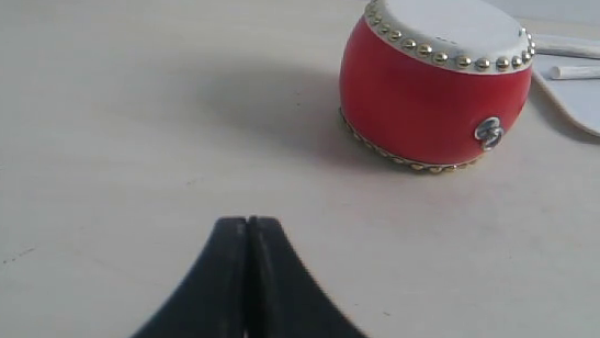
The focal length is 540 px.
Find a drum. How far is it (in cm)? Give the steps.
Pixel: (436, 76)
Opposite edges: (348, 41), (517, 116)
Size in pixels = sqrt((517 - 348)^2 + (116 - 41)^2) = 185 px
Physical size: about 12.9 cm
Depth = focal length * physical size / size in pixels = 540 * 12.9 / 185 = 37.7 cm
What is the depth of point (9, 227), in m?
0.328
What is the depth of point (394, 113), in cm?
38.4
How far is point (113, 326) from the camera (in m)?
0.283
